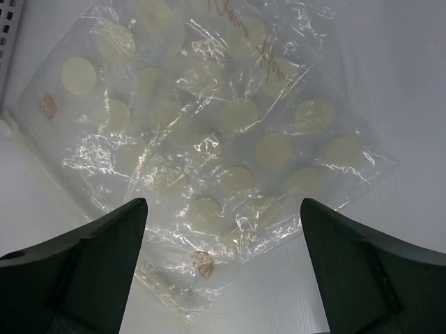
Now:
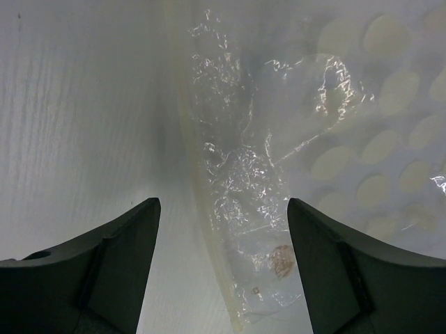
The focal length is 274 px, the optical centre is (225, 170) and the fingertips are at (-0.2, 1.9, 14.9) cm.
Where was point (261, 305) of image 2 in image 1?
[196, 303]
